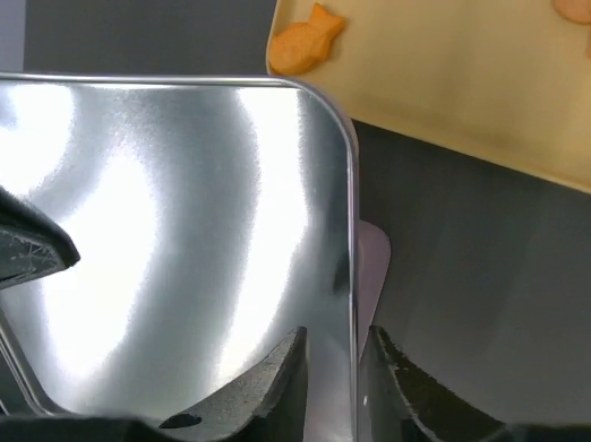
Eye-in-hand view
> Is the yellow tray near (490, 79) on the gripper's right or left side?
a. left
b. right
b.
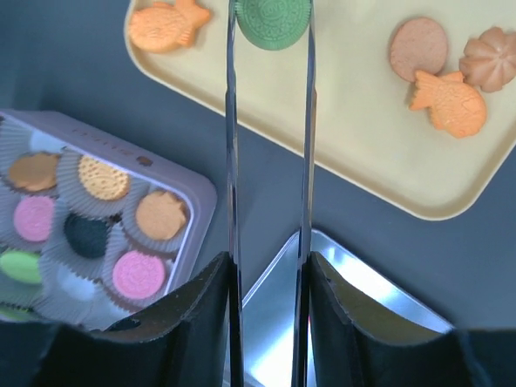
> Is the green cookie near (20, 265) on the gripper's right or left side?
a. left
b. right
a.
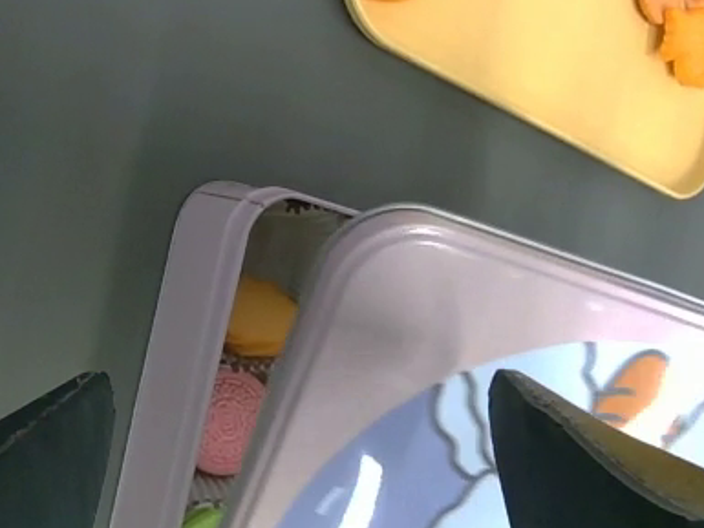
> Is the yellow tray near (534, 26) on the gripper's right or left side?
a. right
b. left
a.
